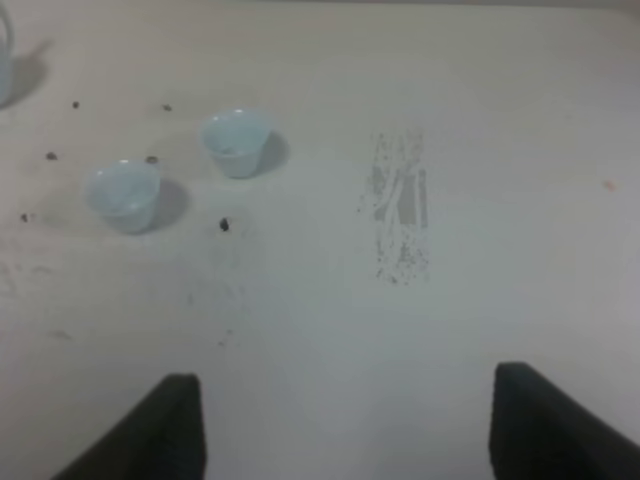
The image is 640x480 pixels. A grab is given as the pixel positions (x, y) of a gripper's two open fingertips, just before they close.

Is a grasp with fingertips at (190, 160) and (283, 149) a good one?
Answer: Yes

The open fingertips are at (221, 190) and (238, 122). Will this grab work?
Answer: Yes

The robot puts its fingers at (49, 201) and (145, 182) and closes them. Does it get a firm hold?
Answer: No

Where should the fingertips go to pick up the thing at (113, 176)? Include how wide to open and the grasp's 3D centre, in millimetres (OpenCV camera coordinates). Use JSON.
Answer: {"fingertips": [[77, 227], [179, 196]], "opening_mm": 79, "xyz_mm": [-150, -23, 476]}

